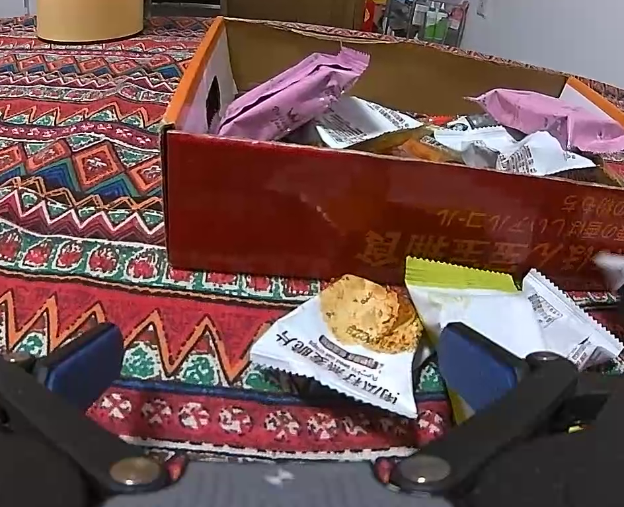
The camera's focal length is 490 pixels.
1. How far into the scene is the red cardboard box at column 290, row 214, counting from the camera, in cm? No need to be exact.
20 cm
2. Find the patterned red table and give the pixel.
column 12, row 188
